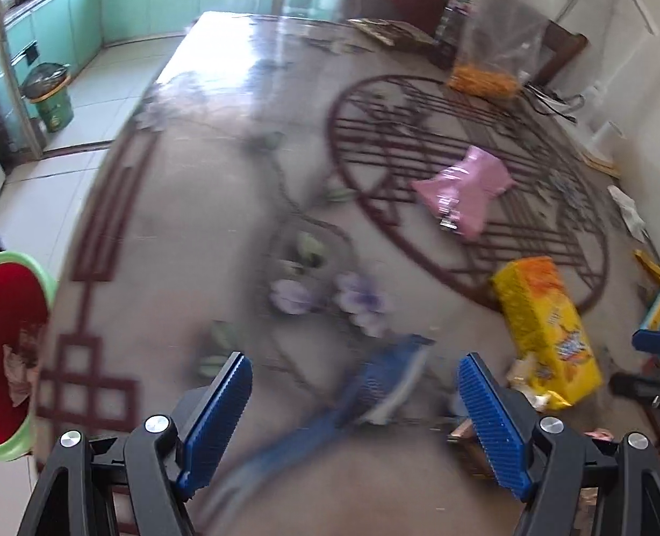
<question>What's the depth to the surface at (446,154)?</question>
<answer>36.3 cm</answer>
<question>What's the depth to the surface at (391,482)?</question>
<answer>18.0 cm</answer>
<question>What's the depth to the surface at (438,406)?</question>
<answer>21.2 cm</answer>
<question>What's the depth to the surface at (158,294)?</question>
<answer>21.6 cm</answer>
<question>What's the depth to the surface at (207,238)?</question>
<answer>24.7 cm</answer>
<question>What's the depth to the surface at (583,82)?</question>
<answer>55.2 cm</answer>
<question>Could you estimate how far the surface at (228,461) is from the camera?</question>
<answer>17.2 cm</answer>
